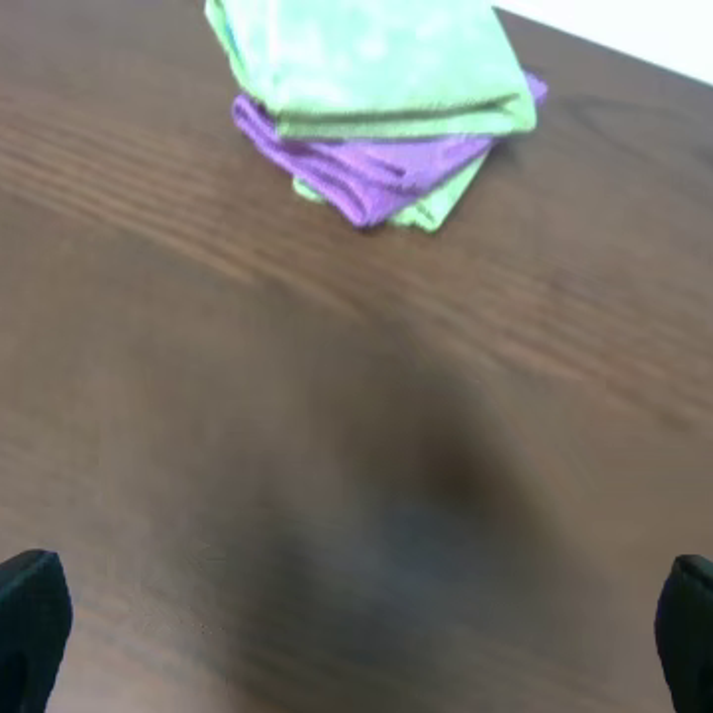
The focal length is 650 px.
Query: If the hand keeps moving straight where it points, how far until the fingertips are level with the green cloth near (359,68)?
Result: 10.7 inches
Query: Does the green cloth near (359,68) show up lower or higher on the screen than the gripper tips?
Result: higher
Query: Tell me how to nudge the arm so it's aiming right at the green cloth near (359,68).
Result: 0.0 inches right and 2.4 inches up
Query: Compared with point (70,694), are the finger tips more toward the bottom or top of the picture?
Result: top
